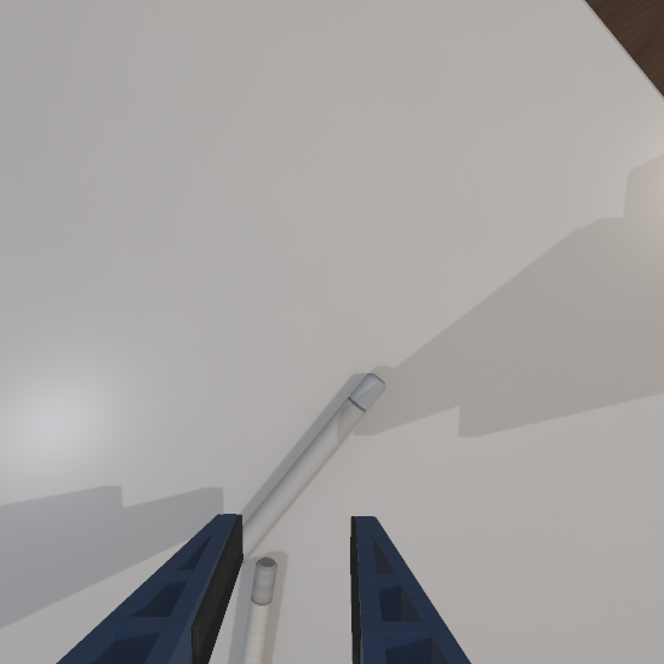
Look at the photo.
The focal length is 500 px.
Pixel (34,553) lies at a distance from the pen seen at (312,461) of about 4.0 inches.
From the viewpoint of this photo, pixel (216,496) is 6.5 inches away.
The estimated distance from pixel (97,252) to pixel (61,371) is 1.6 inches.
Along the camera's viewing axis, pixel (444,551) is 6.6 inches out.
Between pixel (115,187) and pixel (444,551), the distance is 6.2 inches.
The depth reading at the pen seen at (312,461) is 6.1 inches.
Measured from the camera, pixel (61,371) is 6.3 inches away.
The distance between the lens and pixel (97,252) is 6.1 inches.
